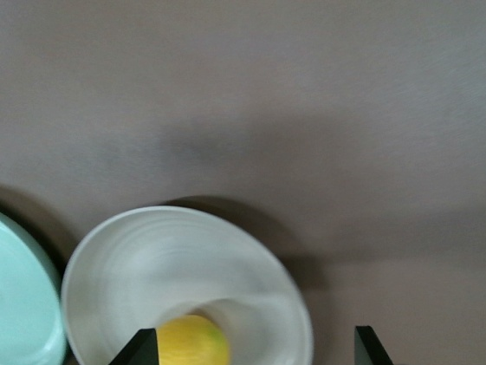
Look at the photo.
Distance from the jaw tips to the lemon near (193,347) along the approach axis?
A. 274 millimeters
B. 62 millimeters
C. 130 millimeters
B
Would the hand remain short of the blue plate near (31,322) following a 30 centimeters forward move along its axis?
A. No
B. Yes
A
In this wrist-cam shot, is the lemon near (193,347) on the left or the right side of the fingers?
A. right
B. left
B
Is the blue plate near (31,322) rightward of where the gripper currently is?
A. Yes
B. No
B
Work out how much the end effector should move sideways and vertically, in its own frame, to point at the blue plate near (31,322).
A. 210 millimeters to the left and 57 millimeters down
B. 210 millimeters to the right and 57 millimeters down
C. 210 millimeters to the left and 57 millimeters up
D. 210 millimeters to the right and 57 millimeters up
A
